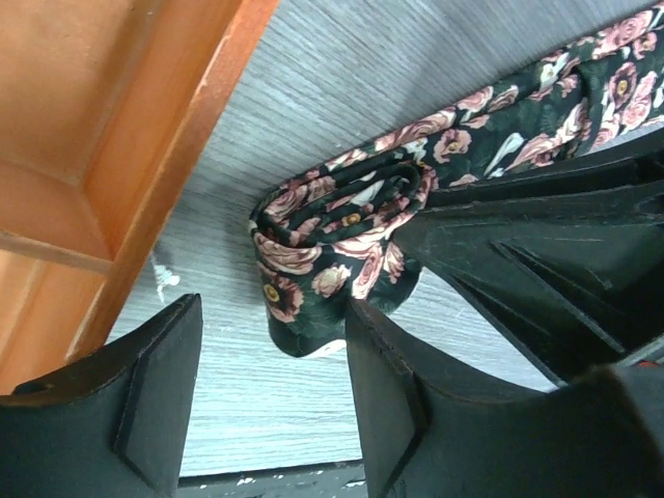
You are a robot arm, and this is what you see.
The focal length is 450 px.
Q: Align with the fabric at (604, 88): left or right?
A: right
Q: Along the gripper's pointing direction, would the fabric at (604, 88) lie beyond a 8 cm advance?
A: yes
